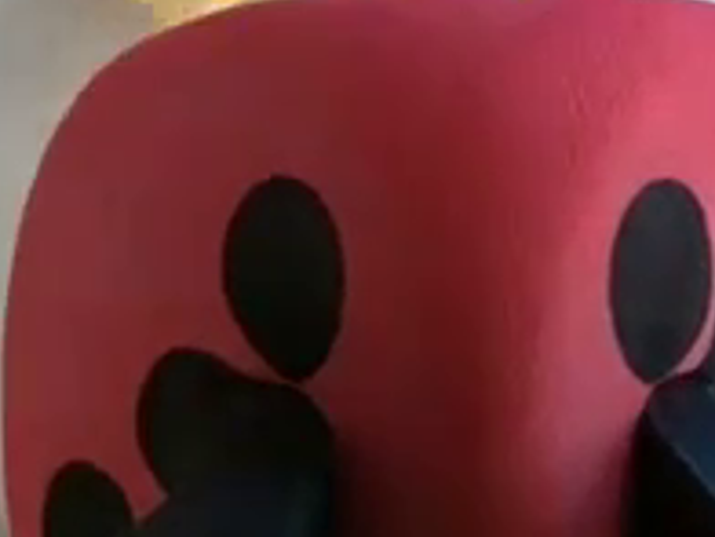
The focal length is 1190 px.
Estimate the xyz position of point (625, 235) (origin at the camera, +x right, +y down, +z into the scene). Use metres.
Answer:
(0.021, -0.003, 0.093)

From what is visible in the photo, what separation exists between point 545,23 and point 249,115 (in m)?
0.027

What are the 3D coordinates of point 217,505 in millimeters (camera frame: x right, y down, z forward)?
(-9, 16, 80)

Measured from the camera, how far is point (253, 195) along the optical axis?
4.08 inches

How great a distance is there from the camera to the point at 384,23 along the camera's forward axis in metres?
0.099

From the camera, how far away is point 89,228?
12.2 centimetres

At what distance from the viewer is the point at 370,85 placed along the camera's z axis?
9.6 cm

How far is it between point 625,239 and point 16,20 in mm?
207

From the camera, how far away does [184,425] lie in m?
0.110

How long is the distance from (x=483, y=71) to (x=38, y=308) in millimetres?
60

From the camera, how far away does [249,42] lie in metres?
0.107

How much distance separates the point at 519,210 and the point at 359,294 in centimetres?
1.5

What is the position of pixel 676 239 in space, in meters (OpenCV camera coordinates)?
(0.027, -0.002, 0.098)

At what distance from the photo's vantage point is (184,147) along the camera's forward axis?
0.364 ft

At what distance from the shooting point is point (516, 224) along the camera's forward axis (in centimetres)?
8.8

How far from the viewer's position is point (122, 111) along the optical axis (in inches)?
4.71
